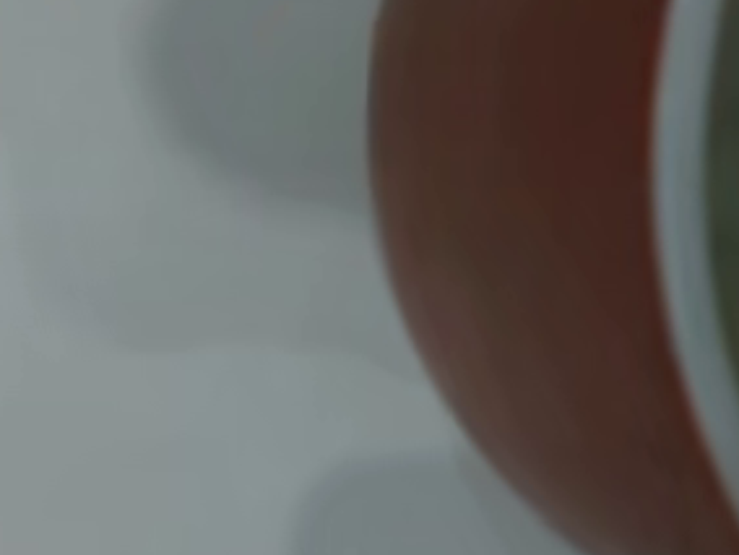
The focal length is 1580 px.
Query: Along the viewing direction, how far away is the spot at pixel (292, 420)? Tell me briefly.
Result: Approximately 168 millimeters.
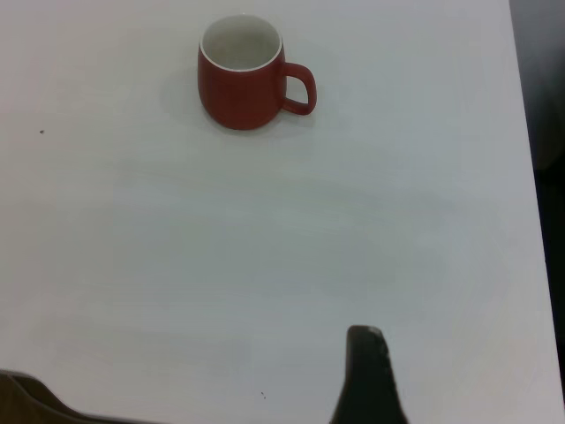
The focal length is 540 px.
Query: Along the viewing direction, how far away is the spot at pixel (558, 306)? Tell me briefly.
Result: Approximately 758 millimeters.
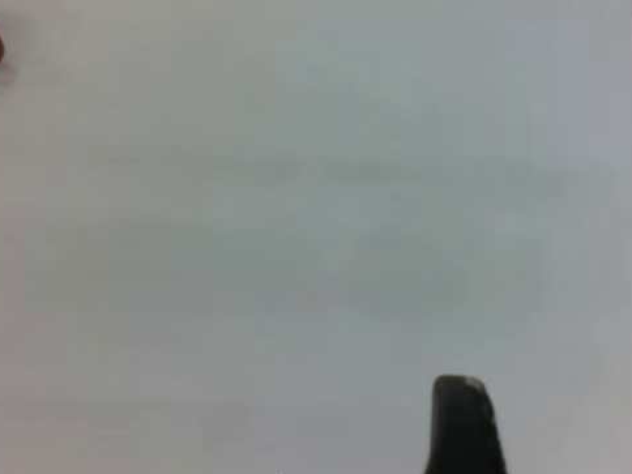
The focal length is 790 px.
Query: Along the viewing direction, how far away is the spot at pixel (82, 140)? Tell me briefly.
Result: Approximately 542 millimeters.
